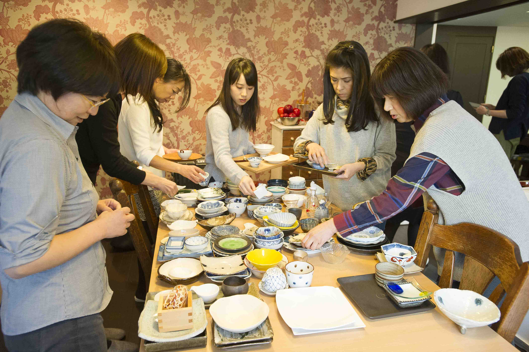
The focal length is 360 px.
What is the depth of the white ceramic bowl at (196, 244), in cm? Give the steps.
Edge pixels: (184, 245), (208, 241)
Real size ~ 10.1 cm
Apparent size = sqrt((208 - 184)**2 + (245 - 241)**2) = 24 px
Depth = focal length * real size / apparent size = 360 * 10.1 / 24 = 151.5 cm
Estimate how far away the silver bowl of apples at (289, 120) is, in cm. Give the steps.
Edge pixels: (280, 118), (299, 118)
Real size ~ 23.4 cm
Apparent size = 299 - 280 = 19 px
Depth = focal length * real size / apparent size = 360 * 23.4 / 19 = 443.4 cm
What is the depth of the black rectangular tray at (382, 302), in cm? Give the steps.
Edge pixels: (337, 279), (434, 307)
Real size ~ 34.4 cm
Apparent size = sqrt((434 - 337)**2 + (307 - 279)**2) = 101 px
Depth = focal length * real size / apparent size = 360 * 34.4 / 101 = 122.6 cm
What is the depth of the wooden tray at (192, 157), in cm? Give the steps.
Edge pixels: (162, 156), (202, 156)
Real size ~ 35.8 cm
Apparent size = 202 - 162 = 40 px
Depth = focal length * real size / apparent size = 360 * 35.8 / 40 = 322.2 cm
